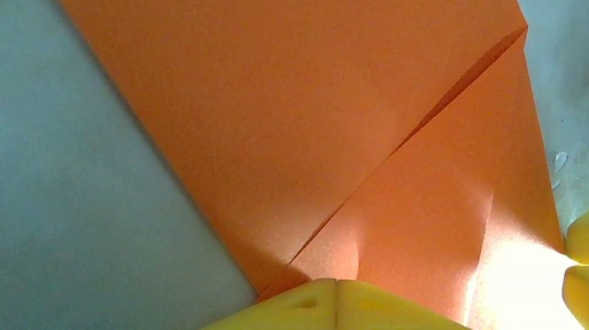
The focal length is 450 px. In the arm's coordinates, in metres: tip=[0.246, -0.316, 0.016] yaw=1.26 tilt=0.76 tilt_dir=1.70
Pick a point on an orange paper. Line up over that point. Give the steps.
Orange paper: at (294, 55)
Going straight down, the gripper lands at: (328, 299)
Offset right in the picture ~ -0.009 m
Offset up in the picture ~ 0.051 m
Picture right, in the arm's axes = (cos(yaw), sin(yaw)) = (cos(1.26), sin(1.26)) = (0.306, 0.952)
Picture up, in the arm's axes = (-sin(yaw), cos(yaw)) = (-0.952, 0.306)
Move = offset right * picture right + offset up * picture up = -0.009 * (0.306, 0.952) + 0.051 * (-0.952, 0.306) = (-0.051, 0.007) m
New position = tip + move = (0.246, -0.316) + (-0.051, 0.007) = (0.195, -0.309) m
Length of the move = sqrt((-0.051)**2 + 0.007**2) = 0.051 m
Already lined up (within 0.02 m)? 0.051 >= 0.02, so no
